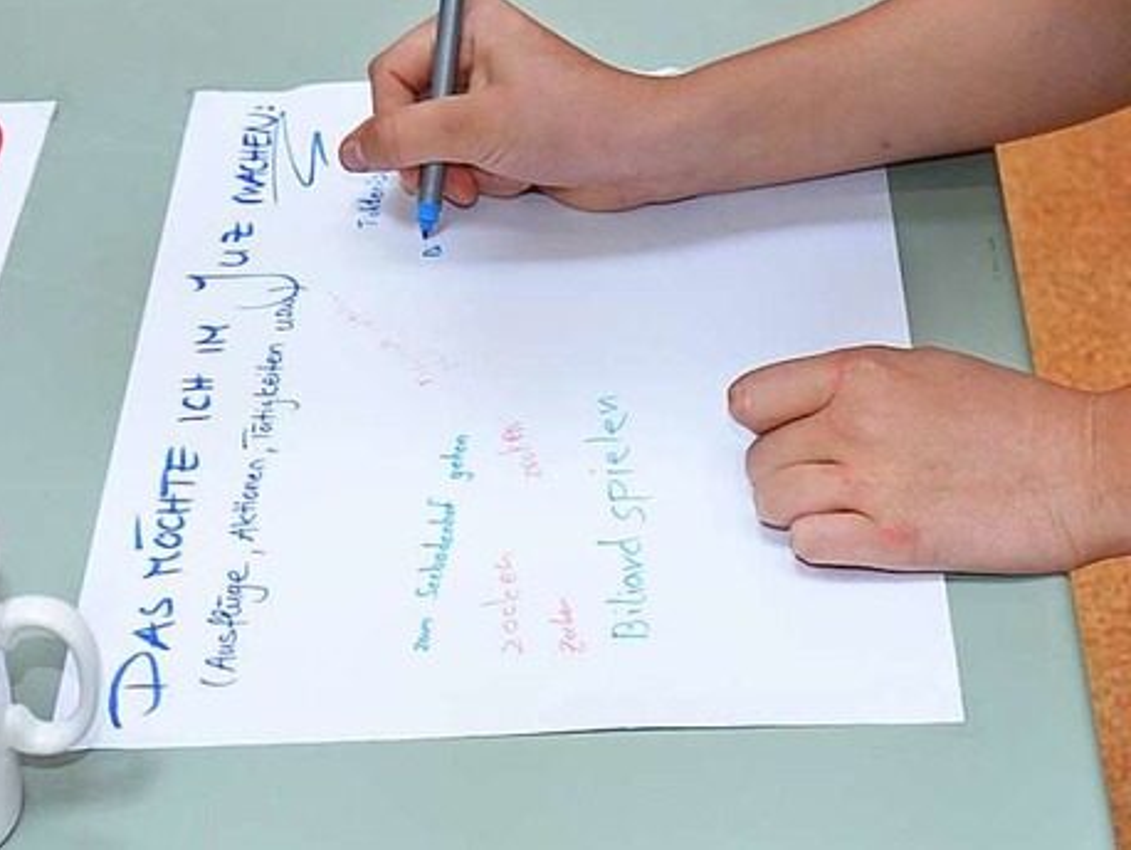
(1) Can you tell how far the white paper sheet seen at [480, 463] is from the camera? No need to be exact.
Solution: approx. 1.1 m
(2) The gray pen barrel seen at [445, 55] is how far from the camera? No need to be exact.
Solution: approx. 1.2 m
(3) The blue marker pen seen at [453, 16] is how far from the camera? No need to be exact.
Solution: approx. 1.2 m
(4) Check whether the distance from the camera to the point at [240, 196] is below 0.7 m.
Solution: nope
